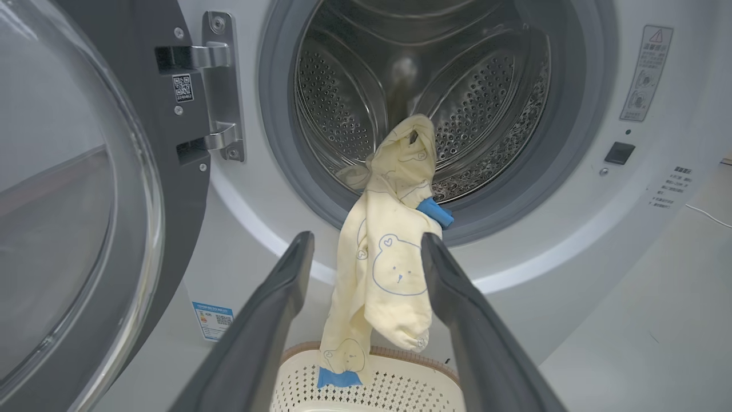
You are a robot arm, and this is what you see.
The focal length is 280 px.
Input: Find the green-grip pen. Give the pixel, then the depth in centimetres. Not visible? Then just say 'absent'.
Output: absent
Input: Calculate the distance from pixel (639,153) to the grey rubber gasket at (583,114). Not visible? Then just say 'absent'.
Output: 8.0cm
